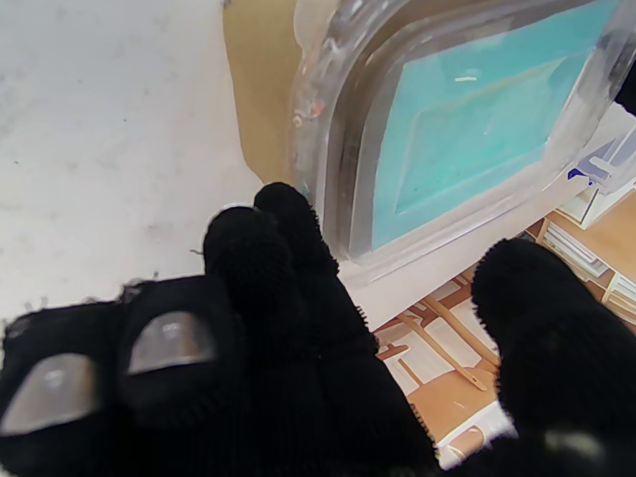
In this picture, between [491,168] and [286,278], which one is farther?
[491,168]

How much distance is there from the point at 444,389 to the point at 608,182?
287 millimetres

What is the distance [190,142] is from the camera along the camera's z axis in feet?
0.515

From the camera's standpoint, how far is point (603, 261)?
0.634 meters

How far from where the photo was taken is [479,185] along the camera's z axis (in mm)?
170

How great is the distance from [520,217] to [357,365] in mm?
491

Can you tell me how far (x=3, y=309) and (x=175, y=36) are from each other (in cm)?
12.6

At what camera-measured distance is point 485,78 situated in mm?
130

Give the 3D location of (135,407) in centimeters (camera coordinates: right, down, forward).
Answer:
(-3.1, 2.8, 6.4)

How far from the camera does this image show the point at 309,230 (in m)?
0.109

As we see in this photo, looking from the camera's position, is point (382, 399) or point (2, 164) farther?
point (2, 164)

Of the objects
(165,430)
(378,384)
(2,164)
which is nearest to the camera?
(165,430)

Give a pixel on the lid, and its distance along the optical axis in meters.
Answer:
[479, 124], 0.143 meters

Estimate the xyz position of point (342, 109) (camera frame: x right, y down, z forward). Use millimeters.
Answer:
(8, -40, 122)

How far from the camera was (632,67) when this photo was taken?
178mm

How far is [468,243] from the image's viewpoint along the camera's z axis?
44.7 cm

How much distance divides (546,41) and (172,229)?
0.538 feet

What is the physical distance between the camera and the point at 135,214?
162mm
